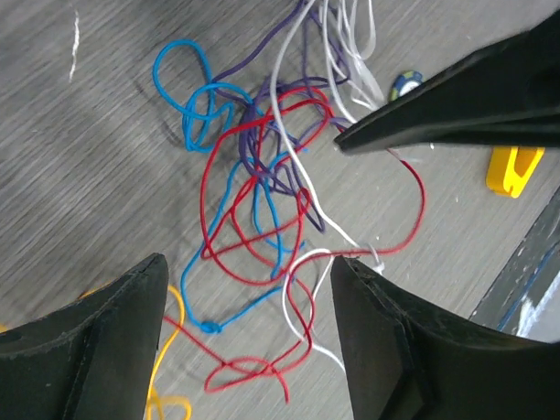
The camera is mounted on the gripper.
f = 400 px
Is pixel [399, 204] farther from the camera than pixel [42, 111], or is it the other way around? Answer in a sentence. The more distant is pixel [399, 204].
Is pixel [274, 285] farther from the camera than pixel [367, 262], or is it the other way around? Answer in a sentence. The more distant is pixel [367, 262].
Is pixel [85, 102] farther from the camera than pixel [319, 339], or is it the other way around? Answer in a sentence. The more distant is pixel [319, 339].
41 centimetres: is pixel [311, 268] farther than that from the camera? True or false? false
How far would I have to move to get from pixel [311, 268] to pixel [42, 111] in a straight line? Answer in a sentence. It comes to 16.9 centimetres.
